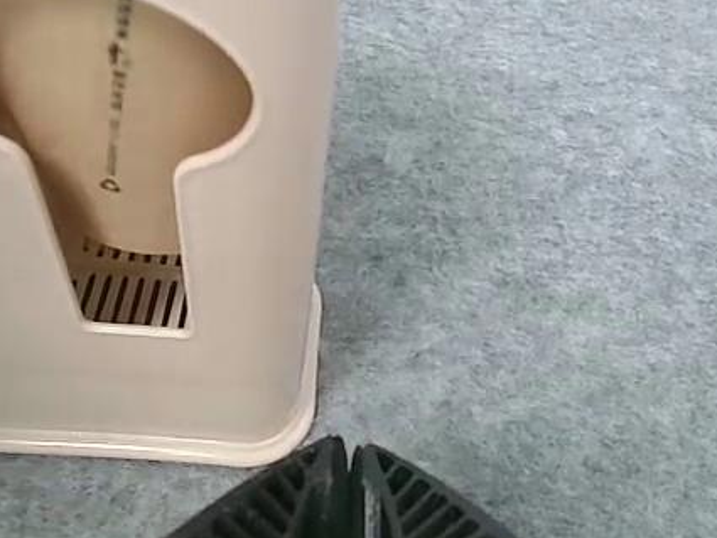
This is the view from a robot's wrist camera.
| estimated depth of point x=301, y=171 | 4.9 inches. |
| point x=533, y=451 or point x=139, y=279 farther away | Point x=533, y=451. |
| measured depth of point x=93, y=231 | 5.4 inches. |
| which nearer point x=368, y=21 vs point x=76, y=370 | Point x=76, y=370. |
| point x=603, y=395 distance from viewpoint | 7.9 inches. |
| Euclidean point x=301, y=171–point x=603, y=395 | 4.6 inches. |
